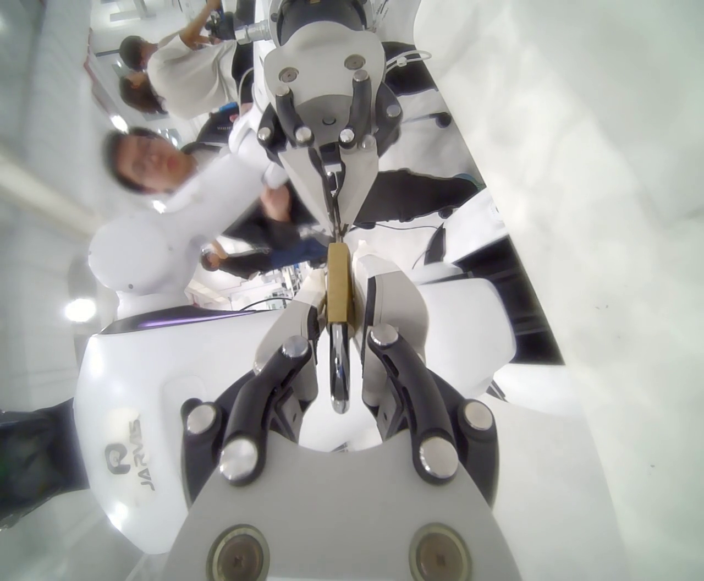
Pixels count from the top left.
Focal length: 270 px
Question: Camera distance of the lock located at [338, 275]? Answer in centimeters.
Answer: 11 cm

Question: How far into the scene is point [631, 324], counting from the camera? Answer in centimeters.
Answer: 22 cm

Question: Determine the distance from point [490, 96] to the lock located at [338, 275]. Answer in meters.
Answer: 0.32 m

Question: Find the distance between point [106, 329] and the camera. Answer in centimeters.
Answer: 32 cm

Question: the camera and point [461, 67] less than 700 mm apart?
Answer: Yes

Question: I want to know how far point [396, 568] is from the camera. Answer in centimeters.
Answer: 4 cm

